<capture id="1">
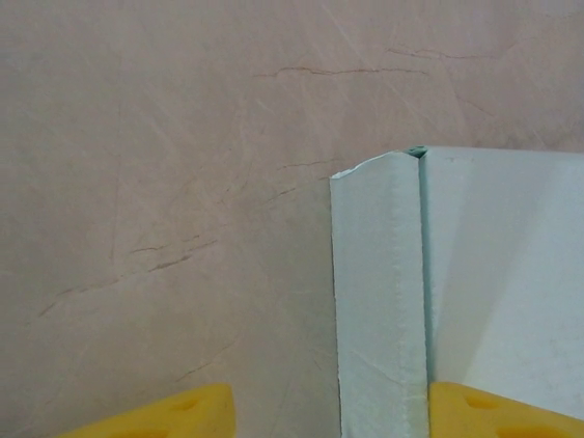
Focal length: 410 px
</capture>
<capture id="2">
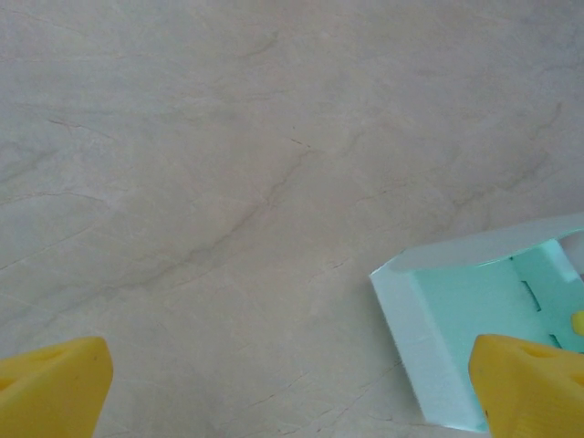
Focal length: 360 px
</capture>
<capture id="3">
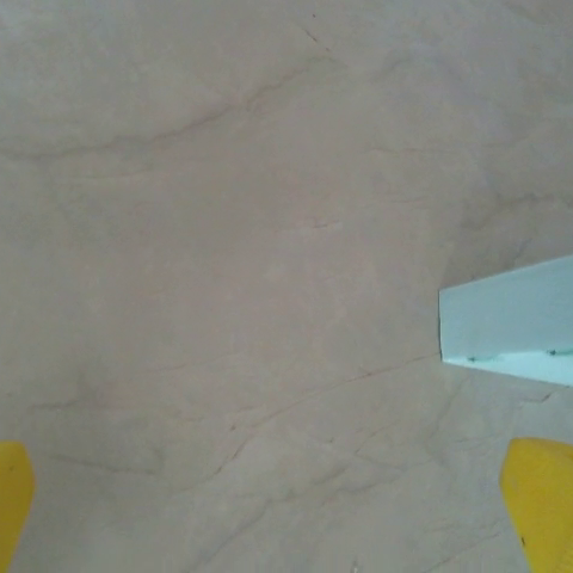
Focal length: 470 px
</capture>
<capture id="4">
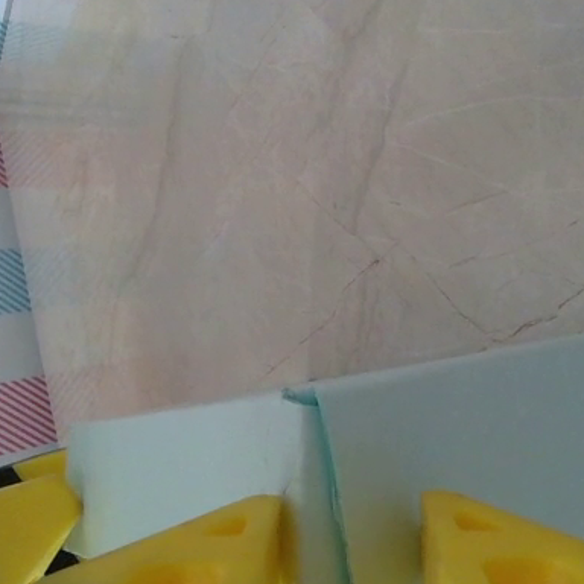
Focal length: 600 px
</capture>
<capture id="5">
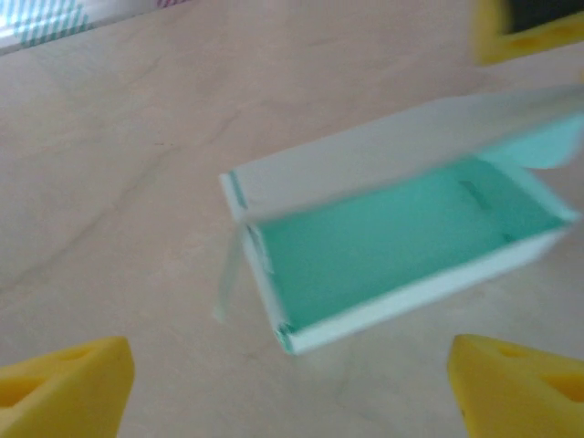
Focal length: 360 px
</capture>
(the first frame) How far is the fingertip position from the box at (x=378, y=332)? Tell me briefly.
I'd put it at 0.8 inches.
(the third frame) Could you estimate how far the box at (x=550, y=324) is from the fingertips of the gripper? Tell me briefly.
The box at (x=550, y=324) is 6.5 inches away.
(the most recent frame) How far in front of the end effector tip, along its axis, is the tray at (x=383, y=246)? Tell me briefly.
4.7 inches more.
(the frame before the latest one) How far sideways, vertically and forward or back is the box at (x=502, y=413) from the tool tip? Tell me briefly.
That's 1.2 inches right, 0.1 inches up and 1.0 inches forward.
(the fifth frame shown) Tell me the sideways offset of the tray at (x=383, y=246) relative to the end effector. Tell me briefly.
Close to 2.3 inches right.
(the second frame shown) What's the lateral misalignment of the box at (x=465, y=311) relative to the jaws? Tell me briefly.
5.4 inches right, approximately.
